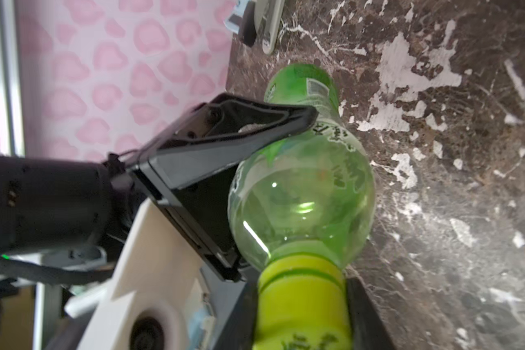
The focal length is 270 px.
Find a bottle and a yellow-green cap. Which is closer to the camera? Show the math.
Bottle: pixel (301, 190), depth ≈ 10.8 cm
Yellow-green cap: pixel (301, 347), depth ≈ 7.4 cm
Comparison: 7.4 < 10.8
Closer: yellow-green cap
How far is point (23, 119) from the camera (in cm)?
52.5
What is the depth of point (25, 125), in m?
0.531
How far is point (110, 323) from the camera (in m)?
0.104
